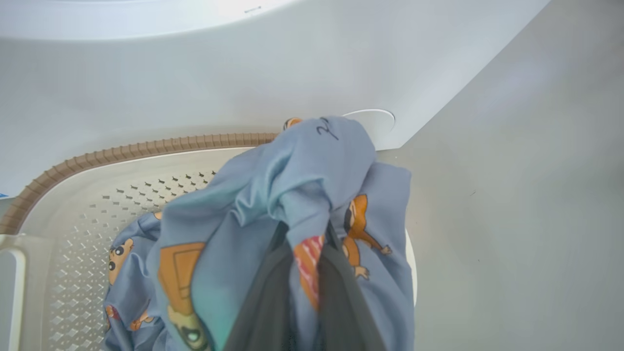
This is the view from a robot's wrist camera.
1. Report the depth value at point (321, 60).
18.4 cm
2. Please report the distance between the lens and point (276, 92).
20.6 cm
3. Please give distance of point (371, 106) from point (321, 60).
9.8 cm
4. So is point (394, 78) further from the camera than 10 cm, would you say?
Yes
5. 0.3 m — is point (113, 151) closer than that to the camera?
Yes
